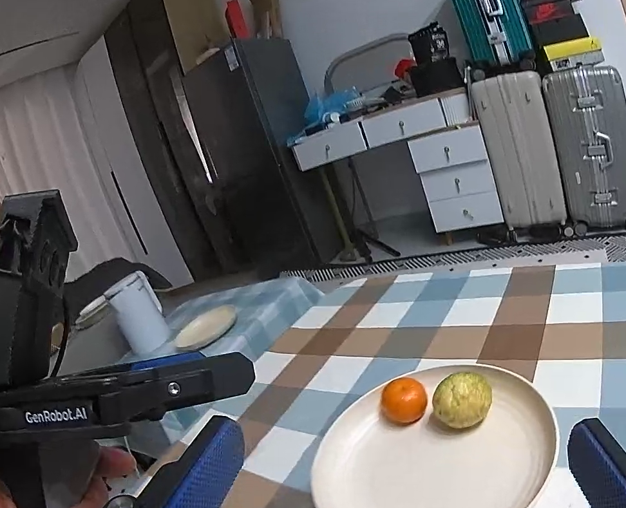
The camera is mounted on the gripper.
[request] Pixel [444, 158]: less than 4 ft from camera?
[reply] no
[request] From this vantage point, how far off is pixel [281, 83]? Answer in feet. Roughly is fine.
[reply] 8 ft
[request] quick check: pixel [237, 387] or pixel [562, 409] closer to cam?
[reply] pixel [237, 387]
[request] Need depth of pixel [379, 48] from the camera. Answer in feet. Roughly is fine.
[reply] 7 ft
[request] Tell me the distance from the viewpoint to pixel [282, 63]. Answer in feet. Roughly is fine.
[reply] 8 ft
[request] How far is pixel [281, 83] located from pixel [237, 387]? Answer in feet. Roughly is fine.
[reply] 8 ft
